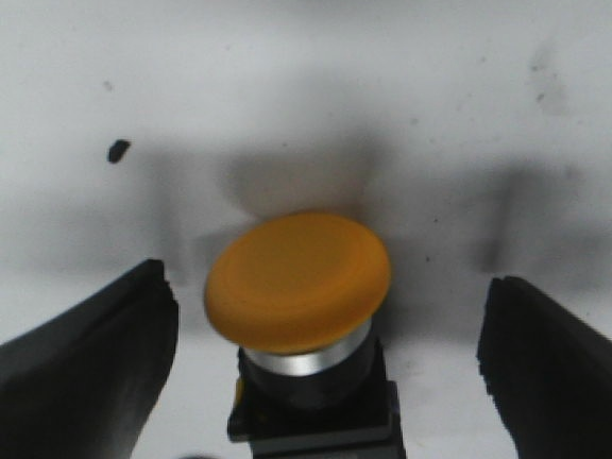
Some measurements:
check: width of the round yellow-orange cap < 0.08 meters?
Answer:
yes
So how far away from us is the round yellow-orange cap in this picture? (Unit: m) No need to be exact. Digits only.
Answer:
0.10
